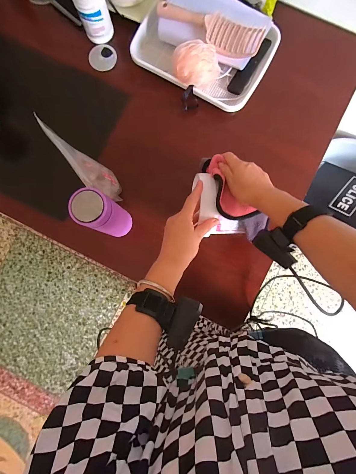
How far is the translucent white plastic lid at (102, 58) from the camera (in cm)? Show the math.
Edge pixels: (88, 58), (117, 58)
True size: about 7.4 cm
Apparent size = 117 - 88 = 29 px
Focal length: about 240 px
Distance = focal length * true size / apparent size = 240 * 7.4 / 29 = 61.2 cm
